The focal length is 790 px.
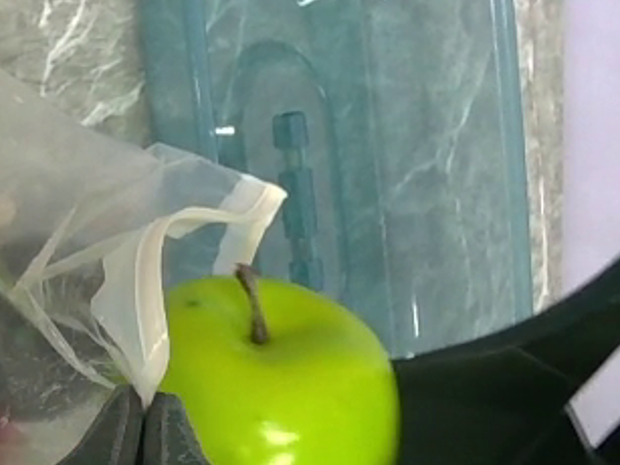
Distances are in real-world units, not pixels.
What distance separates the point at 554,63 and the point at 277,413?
0.613 m

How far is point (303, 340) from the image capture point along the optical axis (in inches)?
7.72

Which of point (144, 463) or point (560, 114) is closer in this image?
point (144, 463)

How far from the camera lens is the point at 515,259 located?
660mm

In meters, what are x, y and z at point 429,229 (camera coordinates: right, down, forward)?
(0.082, -0.001, 0.580)

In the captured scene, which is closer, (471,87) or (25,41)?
(25,41)

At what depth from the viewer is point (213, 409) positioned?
0.173 m

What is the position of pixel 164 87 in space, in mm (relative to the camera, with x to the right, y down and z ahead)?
(-74, -73, 403)

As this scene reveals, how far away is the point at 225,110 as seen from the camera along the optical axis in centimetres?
43.2

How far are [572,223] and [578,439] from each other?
0.560m

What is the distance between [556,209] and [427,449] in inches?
20.77

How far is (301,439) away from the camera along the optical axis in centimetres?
17.6

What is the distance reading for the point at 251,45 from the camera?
1.471 ft

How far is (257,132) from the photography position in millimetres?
450

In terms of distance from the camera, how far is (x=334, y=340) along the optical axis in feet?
0.656

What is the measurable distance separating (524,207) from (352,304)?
20.8 centimetres

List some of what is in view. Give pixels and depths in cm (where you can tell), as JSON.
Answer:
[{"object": "zip-top bag", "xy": [7, 170]}, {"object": "teal tray", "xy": [348, 69], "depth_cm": 51.1}]

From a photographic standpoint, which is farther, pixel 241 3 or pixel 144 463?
pixel 241 3
